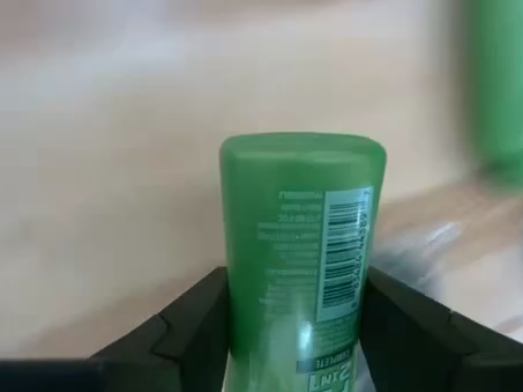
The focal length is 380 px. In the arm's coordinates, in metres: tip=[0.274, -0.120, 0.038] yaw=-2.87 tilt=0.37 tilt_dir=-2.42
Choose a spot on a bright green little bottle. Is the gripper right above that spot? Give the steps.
Bright green little bottle: at (300, 254)
Going straight down, the gripper lands at: (295, 277)
Gap right in the picture ≈ -0.011 m
Gap up in the picture ≈ 0.016 m
Picture right, in the arm's axes = (cos(yaw), sin(yaw)) = (cos(-2.87), sin(-2.87)) = (-0.963, -0.268)
Picture up, in the arm's axes = (-sin(yaw), cos(yaw)) = (0.268, -0.963)
Move = gap right * picture right + gap up * picture up = -0.011 * (-0.963, -0.268) + 0.016 * (0.268, -0.963) = (0.015, -0.012) m
New position = tip + move = (0.274, -0.120) + (0.015, -0.012) = (0.289, -0.132) m
Length of the move = sqrt(0.015^2 + (-0.012)^2) = 0.019 m
Lined up (within 0.02 m)? 0.019 < 0.02, so yes
